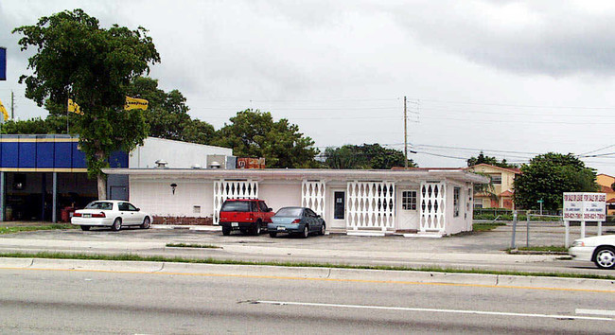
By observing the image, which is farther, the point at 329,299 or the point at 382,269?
the point at 382,269

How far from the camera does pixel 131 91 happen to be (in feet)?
237

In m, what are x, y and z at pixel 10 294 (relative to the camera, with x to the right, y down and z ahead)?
(-5.38, 2.31, 11.23)

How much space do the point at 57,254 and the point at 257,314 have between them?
8829 mm

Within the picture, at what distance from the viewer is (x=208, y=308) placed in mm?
10234

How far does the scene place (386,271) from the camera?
13.6 m

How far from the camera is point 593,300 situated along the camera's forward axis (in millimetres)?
11203

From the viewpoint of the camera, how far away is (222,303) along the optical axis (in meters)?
10.6

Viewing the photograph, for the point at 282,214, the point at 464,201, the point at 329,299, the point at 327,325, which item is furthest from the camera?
the point at 464,201

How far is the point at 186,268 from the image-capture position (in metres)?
14.3

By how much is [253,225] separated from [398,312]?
62.1 feet

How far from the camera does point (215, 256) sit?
18422 millimetres

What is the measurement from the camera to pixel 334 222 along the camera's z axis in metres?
32.4

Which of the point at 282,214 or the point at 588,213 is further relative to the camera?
the point at 282,214

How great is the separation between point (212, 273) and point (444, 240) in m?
15.6

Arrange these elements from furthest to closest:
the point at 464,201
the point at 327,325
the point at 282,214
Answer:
the point at 464,201
the point at 282,214
the point at 327,325

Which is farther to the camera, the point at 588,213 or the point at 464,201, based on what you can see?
the point at 464,201

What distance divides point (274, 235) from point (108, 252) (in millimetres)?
9938

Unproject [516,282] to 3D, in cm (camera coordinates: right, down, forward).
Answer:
(430, 237, 1277)

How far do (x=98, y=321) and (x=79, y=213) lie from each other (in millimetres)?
22594

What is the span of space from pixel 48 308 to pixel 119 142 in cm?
2668

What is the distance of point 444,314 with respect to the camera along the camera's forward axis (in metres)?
9.84

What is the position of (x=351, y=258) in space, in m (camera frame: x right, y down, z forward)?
(1.34, 2.78, 18.88)
